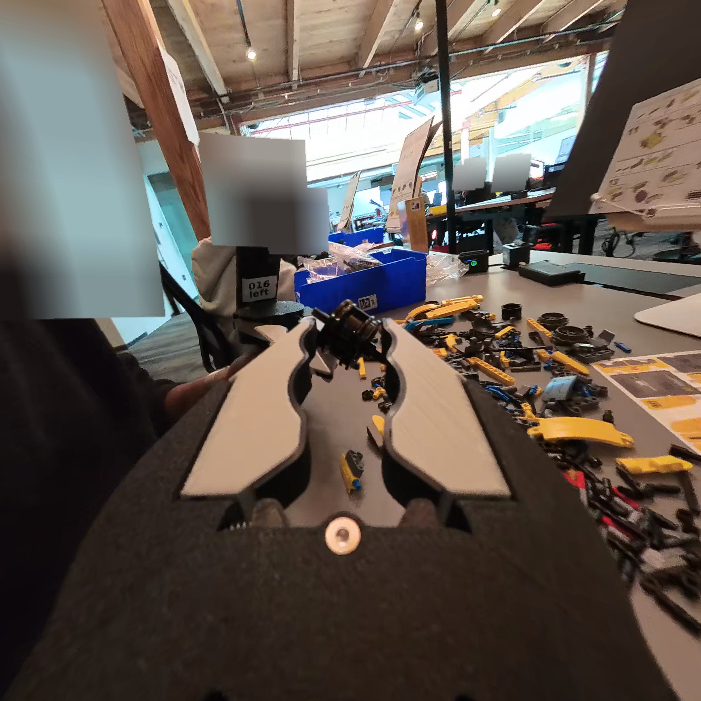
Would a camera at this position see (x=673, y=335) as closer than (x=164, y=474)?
No

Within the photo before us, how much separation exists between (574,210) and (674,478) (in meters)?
0.392

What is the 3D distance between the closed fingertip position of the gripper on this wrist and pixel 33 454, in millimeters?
236

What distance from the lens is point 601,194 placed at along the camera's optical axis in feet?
1.313

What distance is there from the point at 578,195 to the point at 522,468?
535 mm

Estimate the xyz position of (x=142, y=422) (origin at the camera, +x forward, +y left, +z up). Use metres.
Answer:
(0.303, 0.213, -0.074)

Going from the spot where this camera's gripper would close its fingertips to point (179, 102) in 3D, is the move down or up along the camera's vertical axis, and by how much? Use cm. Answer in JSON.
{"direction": "up", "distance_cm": 132.3}

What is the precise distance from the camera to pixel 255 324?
291 millimetres

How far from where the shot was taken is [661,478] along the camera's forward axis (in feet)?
0.677

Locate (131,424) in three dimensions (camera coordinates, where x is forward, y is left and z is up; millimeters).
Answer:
(289, 215, -72)

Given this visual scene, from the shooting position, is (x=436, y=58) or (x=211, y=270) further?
(x=436, y=58)

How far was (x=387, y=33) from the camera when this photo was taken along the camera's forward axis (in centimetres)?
450.4

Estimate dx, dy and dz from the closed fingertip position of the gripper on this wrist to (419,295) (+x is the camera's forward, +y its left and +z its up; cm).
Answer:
(50.6, -15.5, 10.9)

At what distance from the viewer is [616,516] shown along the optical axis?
0.599ft

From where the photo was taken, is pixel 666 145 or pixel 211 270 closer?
pixel 666 145

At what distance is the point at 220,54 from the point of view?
413.4cm

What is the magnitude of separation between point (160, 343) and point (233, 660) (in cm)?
426.5

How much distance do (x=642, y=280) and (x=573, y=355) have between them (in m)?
0.329

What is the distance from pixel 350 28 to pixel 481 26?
91.94 inches

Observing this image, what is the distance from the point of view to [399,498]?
0.076 meters

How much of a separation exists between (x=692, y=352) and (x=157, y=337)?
15.359ft

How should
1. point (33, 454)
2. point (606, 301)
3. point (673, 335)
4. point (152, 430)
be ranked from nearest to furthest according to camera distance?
point (33, 454), point (152, 430), point (673, 335), point (606, 301)

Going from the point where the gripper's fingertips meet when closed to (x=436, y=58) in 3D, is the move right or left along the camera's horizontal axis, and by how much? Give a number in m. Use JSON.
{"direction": "right", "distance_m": 1.452}

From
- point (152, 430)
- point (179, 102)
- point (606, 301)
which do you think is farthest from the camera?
point (179, 102)

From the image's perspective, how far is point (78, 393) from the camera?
0.249 m

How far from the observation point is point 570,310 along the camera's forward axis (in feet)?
1.569

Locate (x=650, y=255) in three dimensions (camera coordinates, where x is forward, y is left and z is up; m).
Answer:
(2.697, -2.754, 0.869)
